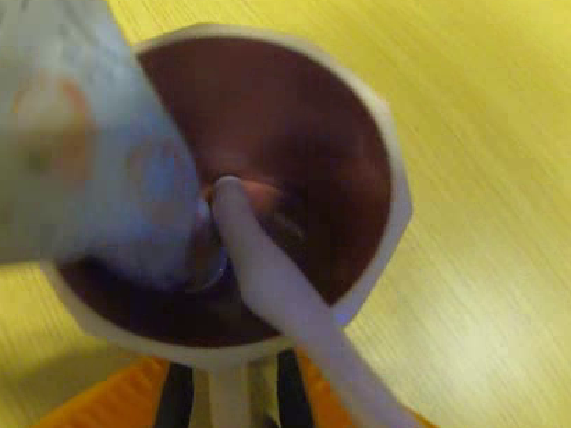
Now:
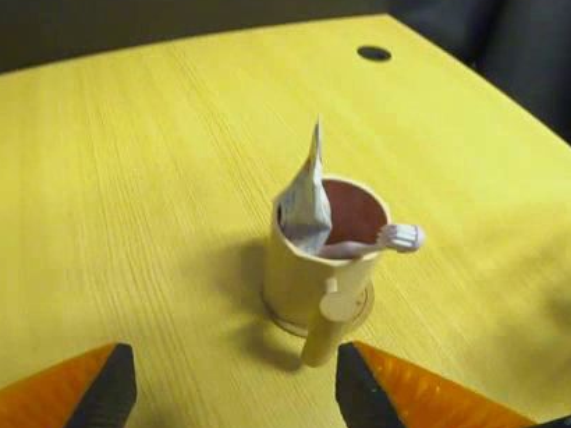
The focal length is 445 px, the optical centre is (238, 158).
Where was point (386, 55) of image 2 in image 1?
out of view
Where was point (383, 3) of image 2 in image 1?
out of view
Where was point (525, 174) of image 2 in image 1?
out of view
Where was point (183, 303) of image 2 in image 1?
[45, 307]
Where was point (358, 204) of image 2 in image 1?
[317, 105]
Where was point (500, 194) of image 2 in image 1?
[555, 43]
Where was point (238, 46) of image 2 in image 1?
out of view
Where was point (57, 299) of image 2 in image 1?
out of view
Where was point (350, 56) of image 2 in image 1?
out of view
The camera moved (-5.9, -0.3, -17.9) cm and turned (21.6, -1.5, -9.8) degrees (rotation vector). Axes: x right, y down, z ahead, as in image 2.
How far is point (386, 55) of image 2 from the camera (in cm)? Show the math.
Same point in image 1: out of view, so can't triangulate
Estimated depth ≈ 63.3 cm
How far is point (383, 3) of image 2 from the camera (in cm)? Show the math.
Same point in image 1: out of view, so can't triangulate
Estimated depth ≈ 67.4 cm
